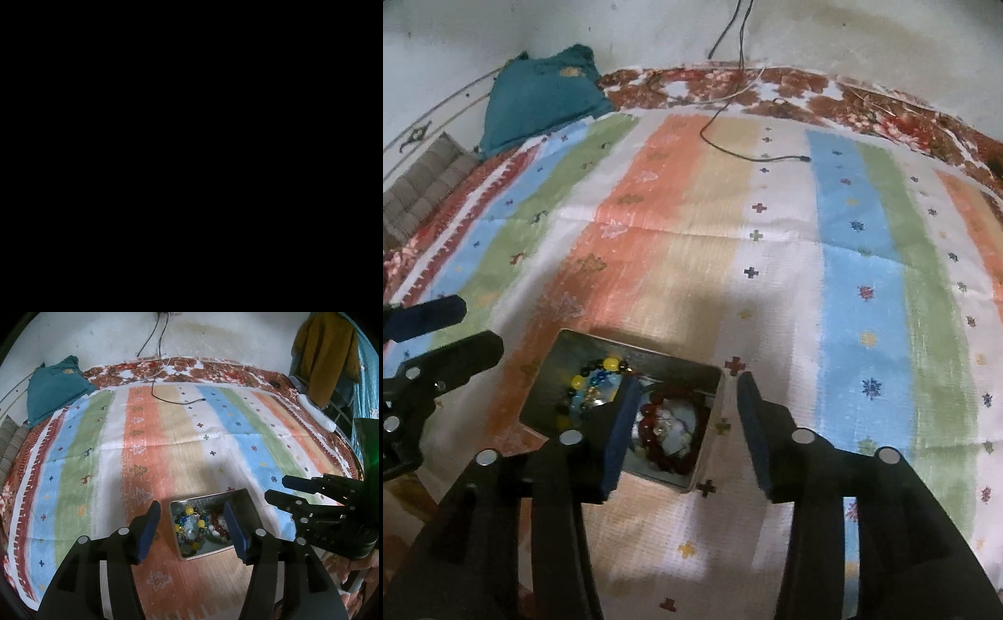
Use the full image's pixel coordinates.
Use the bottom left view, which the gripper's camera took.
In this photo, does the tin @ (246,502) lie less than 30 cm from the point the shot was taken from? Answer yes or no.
Yes
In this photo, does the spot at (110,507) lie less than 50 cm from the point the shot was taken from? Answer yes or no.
Yes
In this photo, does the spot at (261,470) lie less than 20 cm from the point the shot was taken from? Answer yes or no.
No
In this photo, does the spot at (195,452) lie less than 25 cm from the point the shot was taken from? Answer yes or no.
No
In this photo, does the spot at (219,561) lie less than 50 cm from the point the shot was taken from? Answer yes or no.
Yes
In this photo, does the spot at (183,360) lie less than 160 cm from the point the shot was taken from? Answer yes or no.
Yes
